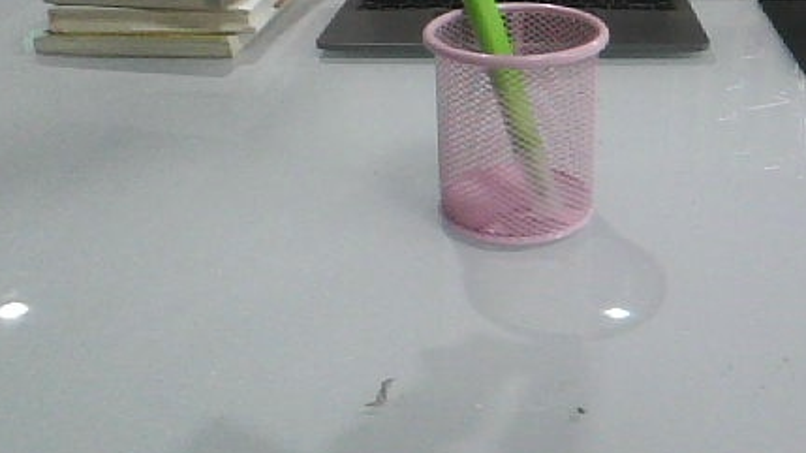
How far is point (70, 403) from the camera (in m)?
0.353
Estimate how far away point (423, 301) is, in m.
0.417
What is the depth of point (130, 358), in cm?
38.0
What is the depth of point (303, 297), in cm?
41.9
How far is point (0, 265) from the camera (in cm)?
44.3
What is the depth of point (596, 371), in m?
0.370
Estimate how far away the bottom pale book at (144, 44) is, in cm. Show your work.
True span ≈ 16.7 cm
Edge pixels: (36, 47), (252, 40)
Span in pixels = √((252 − 36)² + (47 − 40)²) = 216 px
Focal length ≈ 920 px
Depth = focal length × true span ÷ span in pixels = 920 × 16.7 ÷ 216 = 71.1 cm
